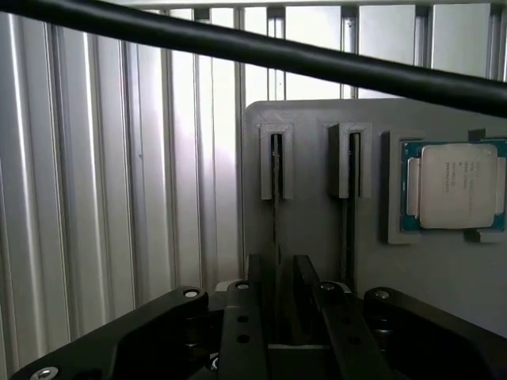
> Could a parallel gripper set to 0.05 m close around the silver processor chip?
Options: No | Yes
Yes
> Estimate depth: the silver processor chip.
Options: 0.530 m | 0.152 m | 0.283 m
0.152 m
